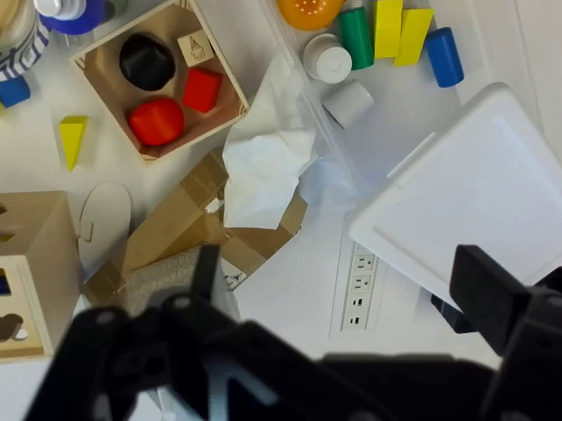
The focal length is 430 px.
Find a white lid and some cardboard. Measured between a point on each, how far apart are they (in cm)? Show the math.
White lid: pixel (481, 190), depth: about 46.8 cm
Cardboard: pixel (182, 225), depth: about 50.7 cm
Difference across the image: about 33.4 cm
Depth difference = 50.7 - 46.8 = 3.9 cm
Distance = sqrt(difference across the image^2 + depth difference^2) = sqrt(33.4^2 + 3.9^2) = 33.6 cm
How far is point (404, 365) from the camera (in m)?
0.090
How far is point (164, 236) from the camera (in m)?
0.514
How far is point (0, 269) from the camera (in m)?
0.413
